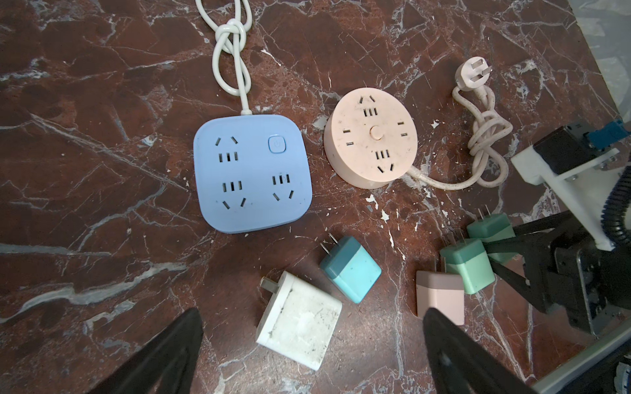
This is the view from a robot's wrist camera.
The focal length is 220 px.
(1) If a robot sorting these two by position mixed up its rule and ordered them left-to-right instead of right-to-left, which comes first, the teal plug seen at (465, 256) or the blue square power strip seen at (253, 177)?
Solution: the blue square power strip
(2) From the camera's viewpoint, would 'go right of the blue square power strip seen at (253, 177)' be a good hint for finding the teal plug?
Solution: yes
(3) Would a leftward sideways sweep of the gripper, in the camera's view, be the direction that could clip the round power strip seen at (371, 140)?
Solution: no
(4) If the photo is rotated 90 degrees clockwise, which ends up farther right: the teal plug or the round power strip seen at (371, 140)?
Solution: the round power strip
